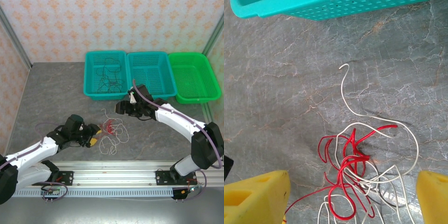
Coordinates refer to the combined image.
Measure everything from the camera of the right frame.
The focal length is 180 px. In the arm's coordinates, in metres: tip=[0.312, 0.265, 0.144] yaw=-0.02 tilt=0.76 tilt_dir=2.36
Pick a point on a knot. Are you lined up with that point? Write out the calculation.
Knot: at (350, 158)
Where the gripper would land if lowered straight down: (418, 146)
Offset right in the image ≈ -0.086 m
Offset up in the image ≈ -0.023 m
Image right, in the arm's axes = (cos(yaw), sin(yaw)) = (cos(-0.02), sin(-0.02)) = (1.000, -0.020)
Image up, in the arm's axes = (-sin(yaw), cos(yaw)) = (0.020, 1.000)
Move = offset right × image right + offset up × image up = -0.086 × (1.000, -0.020) + (-0.023) × (0.020, 1.000) = (-0.086, -0.021) m
Target = tip + move = (0.312, 0.265) + (-0.086, -0.021) = (0.226, 0.244) m
Length of the move = √((-0.086)² + (-0.021)²) = 0.089 m
Lined up (within 0.02 m)? 0.089 ≥ 0.02, so no
